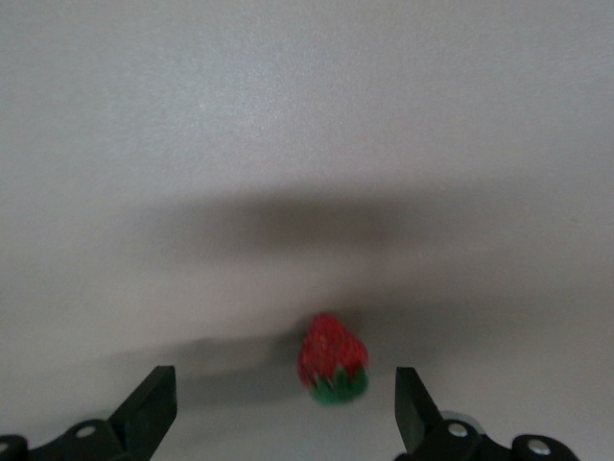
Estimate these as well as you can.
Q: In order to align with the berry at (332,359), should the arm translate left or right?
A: Right
